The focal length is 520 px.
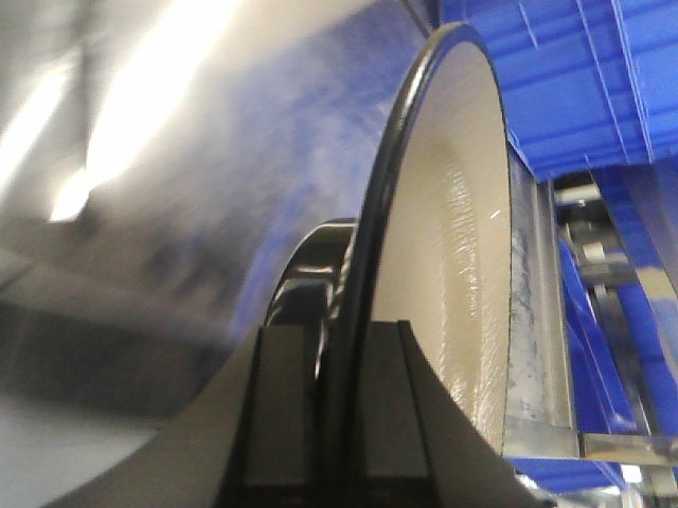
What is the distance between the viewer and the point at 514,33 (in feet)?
1.835

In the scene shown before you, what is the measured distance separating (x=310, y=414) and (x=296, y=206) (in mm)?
237

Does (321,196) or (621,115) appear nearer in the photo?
(321,196)

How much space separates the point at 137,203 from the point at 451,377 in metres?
0.149

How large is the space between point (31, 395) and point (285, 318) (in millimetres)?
106

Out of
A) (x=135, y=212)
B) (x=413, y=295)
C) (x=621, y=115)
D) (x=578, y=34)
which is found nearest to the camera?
(x=413, y=295)

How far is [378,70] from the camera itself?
17.72 inches

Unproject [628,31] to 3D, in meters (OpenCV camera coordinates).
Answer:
(0.302, -0.202, 0.534)

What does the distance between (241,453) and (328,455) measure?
0.017 m

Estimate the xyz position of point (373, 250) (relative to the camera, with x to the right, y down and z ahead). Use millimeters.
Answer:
(9, 4, 102)

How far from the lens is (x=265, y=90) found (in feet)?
1.045

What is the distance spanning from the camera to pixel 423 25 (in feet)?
1.774

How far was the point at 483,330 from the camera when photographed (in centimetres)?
24.0

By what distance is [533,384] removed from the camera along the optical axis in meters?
0.610

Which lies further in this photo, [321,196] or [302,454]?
[321,196]

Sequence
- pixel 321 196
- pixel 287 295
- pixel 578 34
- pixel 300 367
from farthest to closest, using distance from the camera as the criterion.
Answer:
pixel 578 34, pixel 321 196, pixel 287 295, pixel 300 367

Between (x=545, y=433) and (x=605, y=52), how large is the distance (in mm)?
419

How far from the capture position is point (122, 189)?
0.710ft

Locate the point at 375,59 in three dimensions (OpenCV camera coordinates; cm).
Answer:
(4.0, -14.7, 45.1)

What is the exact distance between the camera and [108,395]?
7.84 inches

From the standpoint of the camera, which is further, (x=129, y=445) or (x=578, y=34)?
(x=578, y=34)

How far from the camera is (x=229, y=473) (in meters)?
0.066
